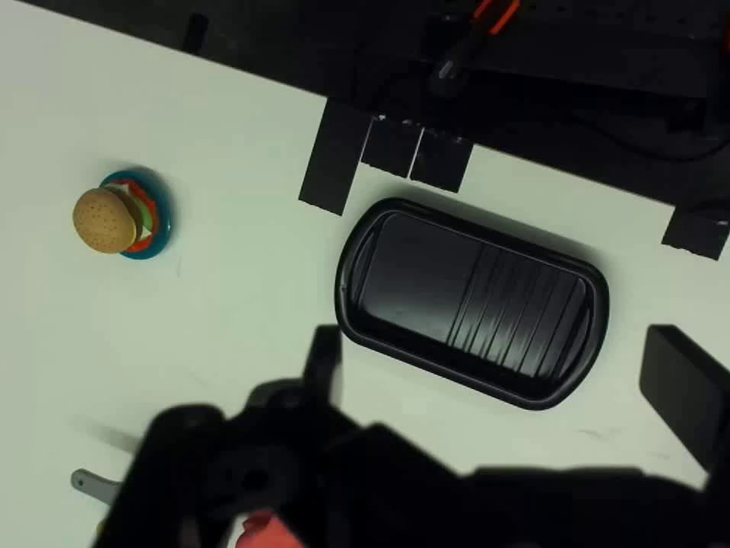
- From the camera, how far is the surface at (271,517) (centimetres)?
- 61.5 centimetres.
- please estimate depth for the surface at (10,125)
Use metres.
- 0.652 metres.
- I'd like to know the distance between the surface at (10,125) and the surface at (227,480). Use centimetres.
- 69.2 centimetres.
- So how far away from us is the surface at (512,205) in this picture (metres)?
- 0.525 metres.
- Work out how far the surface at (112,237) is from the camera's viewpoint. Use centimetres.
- 58.4 centimetres.
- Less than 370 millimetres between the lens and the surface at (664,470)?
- Nope.
